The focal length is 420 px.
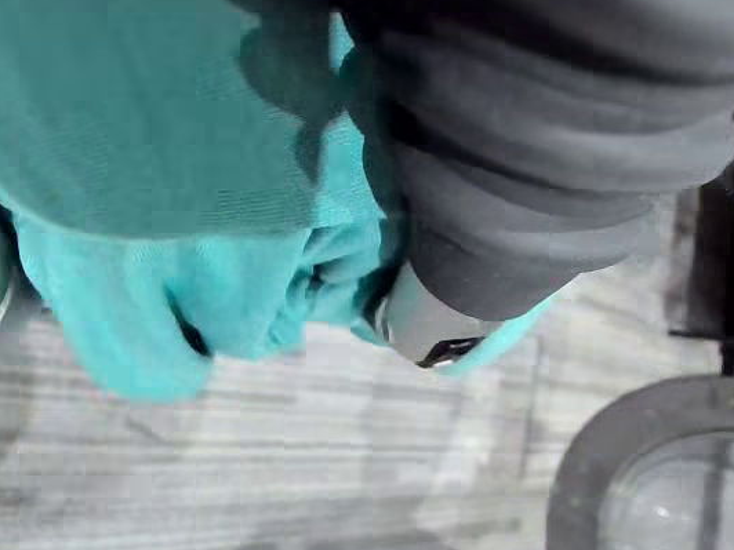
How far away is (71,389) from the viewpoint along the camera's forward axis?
1.659ft

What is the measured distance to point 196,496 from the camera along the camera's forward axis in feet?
1.872

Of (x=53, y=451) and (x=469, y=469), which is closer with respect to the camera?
(x=53, y=451)

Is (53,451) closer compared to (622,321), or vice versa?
(53,451)

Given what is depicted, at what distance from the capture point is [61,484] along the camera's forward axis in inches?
19.56

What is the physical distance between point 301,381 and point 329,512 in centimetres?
21.5

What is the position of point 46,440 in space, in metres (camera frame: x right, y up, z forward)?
(-0.370, -0.191, 0.492)

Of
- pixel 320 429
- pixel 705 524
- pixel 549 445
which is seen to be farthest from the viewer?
pixel 549 445

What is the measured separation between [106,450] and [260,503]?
0.724 ft

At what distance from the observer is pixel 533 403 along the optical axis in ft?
2.947

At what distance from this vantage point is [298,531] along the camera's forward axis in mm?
637

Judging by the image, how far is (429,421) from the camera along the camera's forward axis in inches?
30.10

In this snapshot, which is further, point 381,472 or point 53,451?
point 381,472

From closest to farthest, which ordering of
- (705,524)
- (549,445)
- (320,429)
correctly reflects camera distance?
(705,524), (320,429), (549,445)

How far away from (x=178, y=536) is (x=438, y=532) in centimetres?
45.0

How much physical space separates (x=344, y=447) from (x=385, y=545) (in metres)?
0.195

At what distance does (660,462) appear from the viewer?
0.527m

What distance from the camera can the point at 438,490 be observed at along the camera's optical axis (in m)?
0.766

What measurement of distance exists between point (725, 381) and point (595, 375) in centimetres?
53.2

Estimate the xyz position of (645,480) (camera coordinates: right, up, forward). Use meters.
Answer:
(0.368, -0.272, 0.533)

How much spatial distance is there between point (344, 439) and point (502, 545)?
0.453 m

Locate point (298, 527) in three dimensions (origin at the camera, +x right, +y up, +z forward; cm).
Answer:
(-10.3, -38.4, 63.8)

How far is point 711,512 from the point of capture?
0.477m
